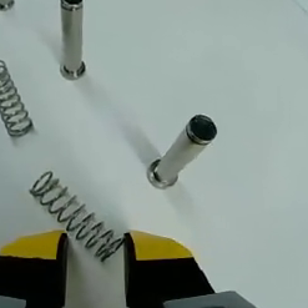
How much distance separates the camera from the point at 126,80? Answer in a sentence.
The point at 126,80 sits 16.9 cm from the camera.

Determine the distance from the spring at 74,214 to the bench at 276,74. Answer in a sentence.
From the spring at 74,214 to the bench at 276,74 it is 19.9 cm.

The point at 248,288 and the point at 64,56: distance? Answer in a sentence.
The straight-line distance between the point at 248,288 and the point at 64,56 is 18.1 cm.

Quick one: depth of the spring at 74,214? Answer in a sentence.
Judging by eye, the spring at 74,214 is 12.9 cm from the camera.

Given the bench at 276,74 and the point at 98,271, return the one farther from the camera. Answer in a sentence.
From the camera's viewpoint, the farther of the bench at 276,74 and the point at 98,271 is the bench at 276,74.

